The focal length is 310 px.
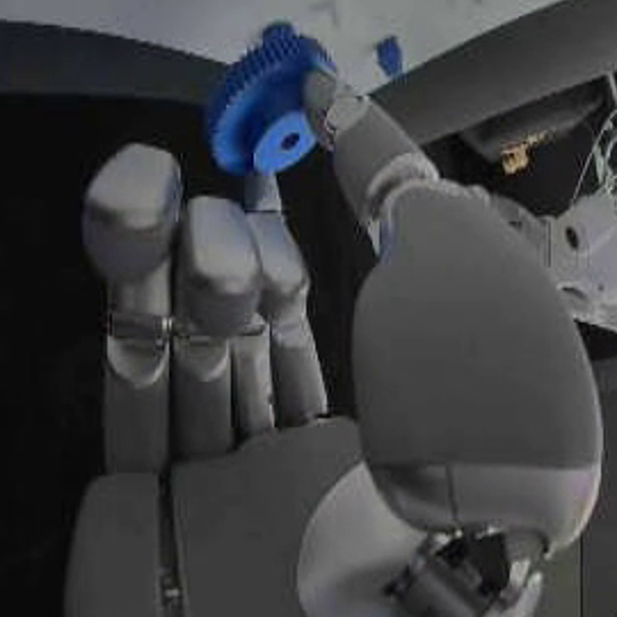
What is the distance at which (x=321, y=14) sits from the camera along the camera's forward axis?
0.15 m

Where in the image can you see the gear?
[261, 126]

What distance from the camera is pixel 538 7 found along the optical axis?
0.16 metres

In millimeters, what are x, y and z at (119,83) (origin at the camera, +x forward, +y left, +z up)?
(166, 134, 118)

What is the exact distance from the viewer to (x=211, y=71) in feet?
0.64

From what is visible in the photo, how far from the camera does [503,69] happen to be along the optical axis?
0.30 meters

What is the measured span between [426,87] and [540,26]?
0.518ft

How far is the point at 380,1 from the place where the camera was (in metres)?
0.15

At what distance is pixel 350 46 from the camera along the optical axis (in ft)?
0.64

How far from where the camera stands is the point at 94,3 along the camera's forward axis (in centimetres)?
9.3

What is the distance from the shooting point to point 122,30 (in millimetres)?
117

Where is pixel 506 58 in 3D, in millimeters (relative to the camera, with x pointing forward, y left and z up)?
(271, -243, 237)
